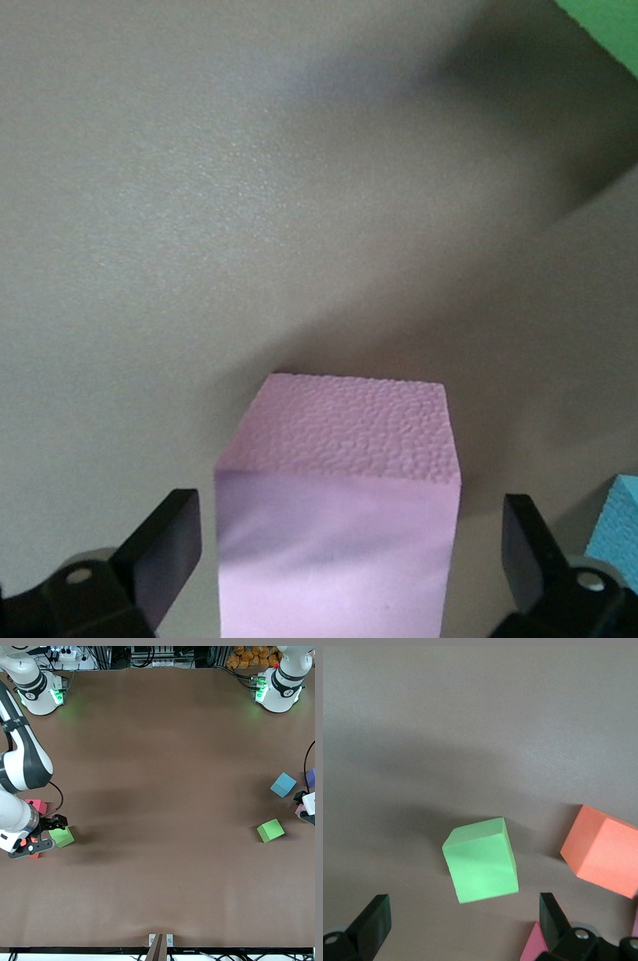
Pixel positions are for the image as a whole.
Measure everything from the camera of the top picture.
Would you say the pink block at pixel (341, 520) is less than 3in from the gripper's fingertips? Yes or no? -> yes
